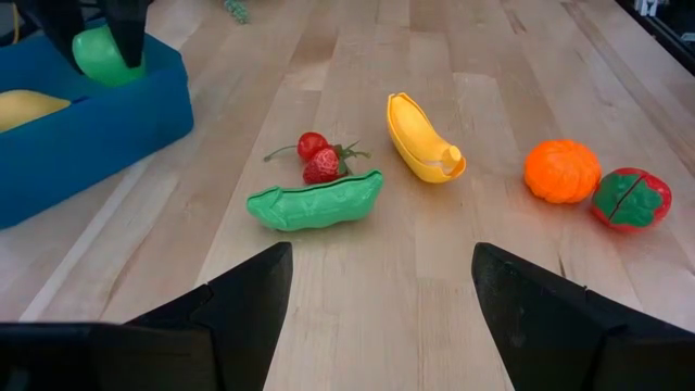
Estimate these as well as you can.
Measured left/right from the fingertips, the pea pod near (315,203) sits 0.03 metres left.
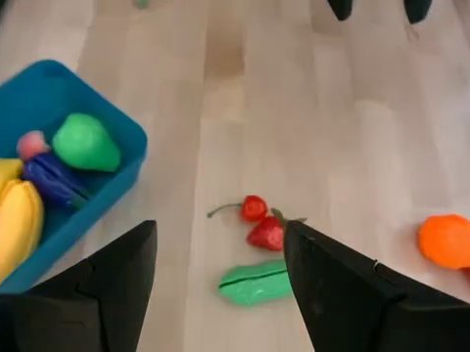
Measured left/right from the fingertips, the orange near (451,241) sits 0.23 metres right.
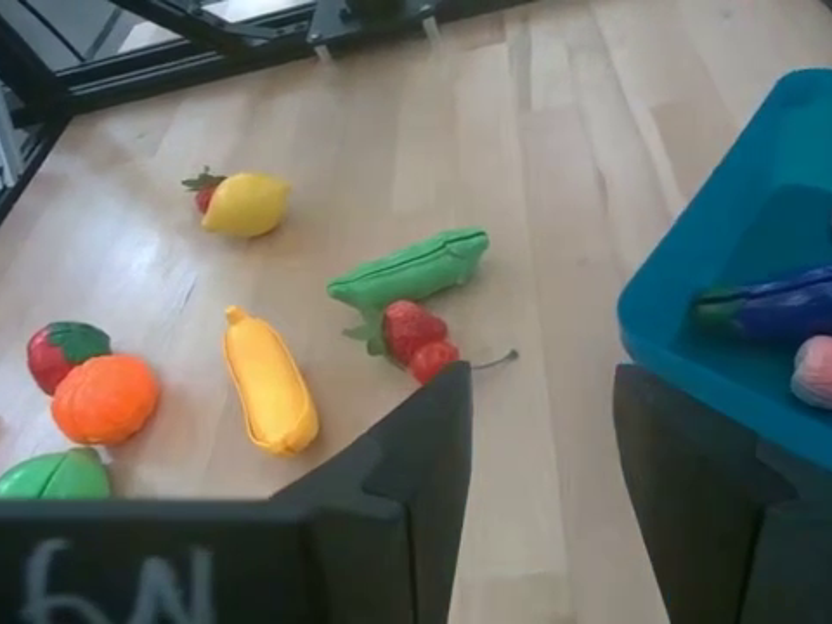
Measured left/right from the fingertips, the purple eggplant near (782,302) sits 0.12 metres right.
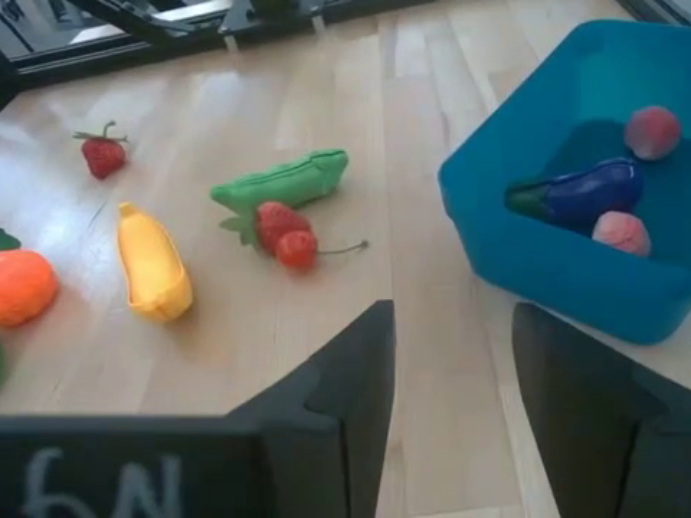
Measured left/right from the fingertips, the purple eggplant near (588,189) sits 0.09 metres right.
